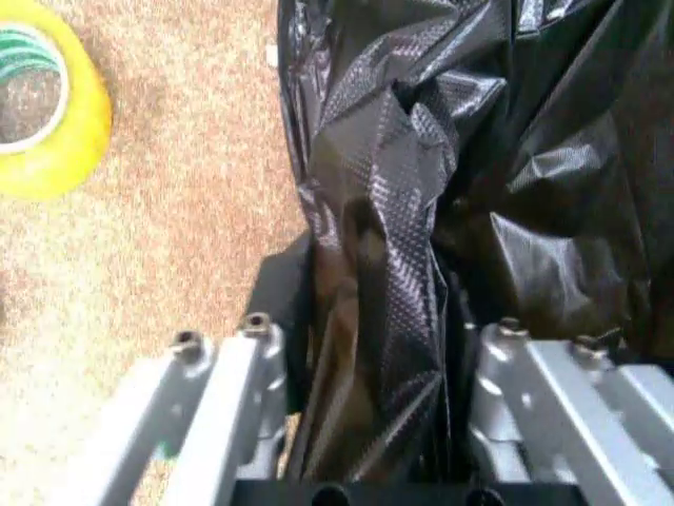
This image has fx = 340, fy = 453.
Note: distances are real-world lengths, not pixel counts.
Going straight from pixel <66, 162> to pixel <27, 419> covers 16 cm.
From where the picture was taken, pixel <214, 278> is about 33 cm away.
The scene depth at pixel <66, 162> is 29 cm.
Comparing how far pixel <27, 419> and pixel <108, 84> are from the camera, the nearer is pixel <27, 419>.
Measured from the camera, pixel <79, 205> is 31 cm away.
